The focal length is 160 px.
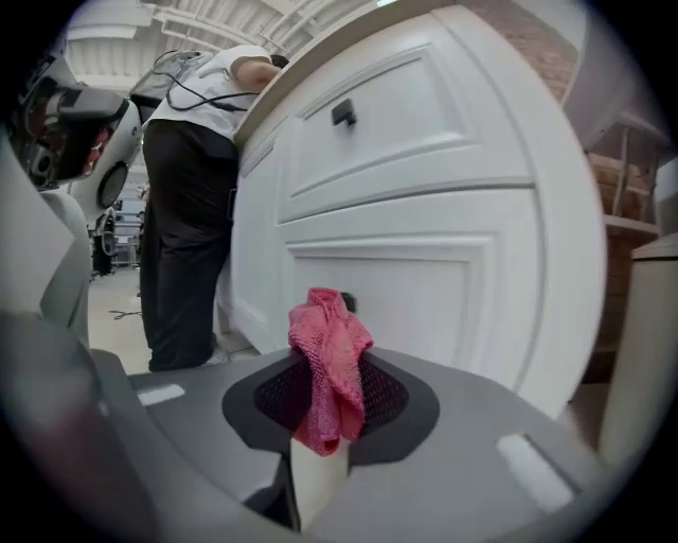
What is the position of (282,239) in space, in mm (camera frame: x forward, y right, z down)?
(237, -87, -41)

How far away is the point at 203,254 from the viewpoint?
0.386 meters

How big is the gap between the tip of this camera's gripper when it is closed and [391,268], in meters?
0.077

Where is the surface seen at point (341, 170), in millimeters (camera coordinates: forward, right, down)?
(165, 3, -109)

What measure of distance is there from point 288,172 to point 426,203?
0.222 m

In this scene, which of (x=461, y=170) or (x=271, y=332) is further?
(x=271, y=332)

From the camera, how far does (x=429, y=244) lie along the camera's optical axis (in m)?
0.110

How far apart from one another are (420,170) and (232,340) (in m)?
0.809

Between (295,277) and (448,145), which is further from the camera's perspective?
(295,277)

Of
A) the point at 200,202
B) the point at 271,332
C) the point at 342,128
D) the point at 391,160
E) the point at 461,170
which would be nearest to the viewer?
the point at 461,170

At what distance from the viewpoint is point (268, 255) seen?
0.888ft

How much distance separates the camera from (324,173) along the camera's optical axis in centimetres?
18.3

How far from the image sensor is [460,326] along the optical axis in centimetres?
9.5

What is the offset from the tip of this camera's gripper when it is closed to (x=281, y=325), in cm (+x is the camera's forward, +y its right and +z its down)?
(13.8, -8.7, 4.4)

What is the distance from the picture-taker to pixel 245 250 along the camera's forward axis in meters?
0.360

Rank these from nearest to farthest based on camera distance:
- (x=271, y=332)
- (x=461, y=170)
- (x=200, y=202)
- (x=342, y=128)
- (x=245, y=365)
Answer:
(x=245, y=365), (x=461, y=170), (x=342, y=128), (x=271, y=332), (x=200, y=202)

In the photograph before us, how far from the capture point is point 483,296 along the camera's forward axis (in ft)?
0.276

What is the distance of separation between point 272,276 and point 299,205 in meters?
0.127

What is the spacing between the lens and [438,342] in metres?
0.105

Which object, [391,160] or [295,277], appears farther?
[295,277]

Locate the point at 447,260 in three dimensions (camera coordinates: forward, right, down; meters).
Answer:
(0.103, 0.079, -0.004)

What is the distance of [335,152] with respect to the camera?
17.3 centimetres

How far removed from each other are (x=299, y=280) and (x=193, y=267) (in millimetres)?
391

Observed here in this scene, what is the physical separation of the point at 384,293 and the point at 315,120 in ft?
0.884

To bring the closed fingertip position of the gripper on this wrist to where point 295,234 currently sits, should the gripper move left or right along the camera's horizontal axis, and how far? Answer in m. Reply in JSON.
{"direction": "left", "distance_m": 0.053}

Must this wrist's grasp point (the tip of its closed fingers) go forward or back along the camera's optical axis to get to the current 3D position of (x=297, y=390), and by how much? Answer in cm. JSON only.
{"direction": "back", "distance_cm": 3.1}

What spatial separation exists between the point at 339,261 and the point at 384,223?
0.062m
